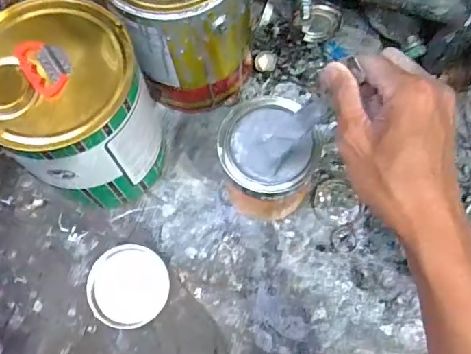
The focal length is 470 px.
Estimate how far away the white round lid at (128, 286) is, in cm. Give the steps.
Endpoints: (127, 243), (127, 329)
Actual size ≈ 10.1 cm
Size in the image = 329 − 243 = 86 px
Depth = focal length × actual size ÷ size in the image = 470 × 10.1 ÷ 86 = 55.2 cm
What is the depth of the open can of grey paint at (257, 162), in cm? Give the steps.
Endpoints: (269, 96), (269, 220)
Actual size ≈ 14.6 cm
Size in the image = 220 − 96 = 124 px
Depth = focal length × actual size ÷ size in the image = 470 × 14.6 ÷ 124 = 55.3 cm
